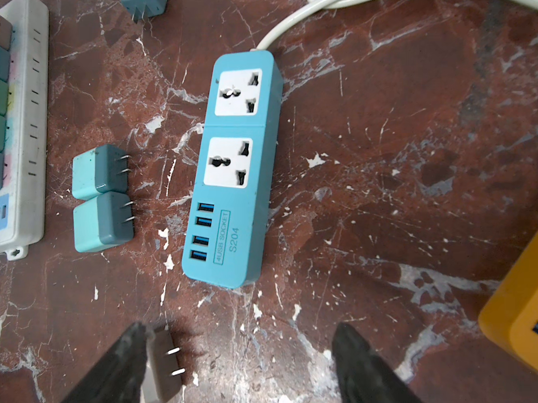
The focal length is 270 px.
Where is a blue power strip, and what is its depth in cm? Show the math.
Pixel: (235, 171)
Opposite edges: (217, 285), (255, 51)
Apparent span = sqrt((255 - 217)^2 + (285 - 51)^2) = 237 px
Actual span: about 15.8 cm
Distance = focal length * actual span / apparent span = 270 * 15.8 / 237 = 18.0 cm
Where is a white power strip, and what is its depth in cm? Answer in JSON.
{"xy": [27, 123], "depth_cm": 30.5}
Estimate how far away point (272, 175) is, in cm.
21.1
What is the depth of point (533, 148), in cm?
15.8
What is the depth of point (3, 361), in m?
0.28
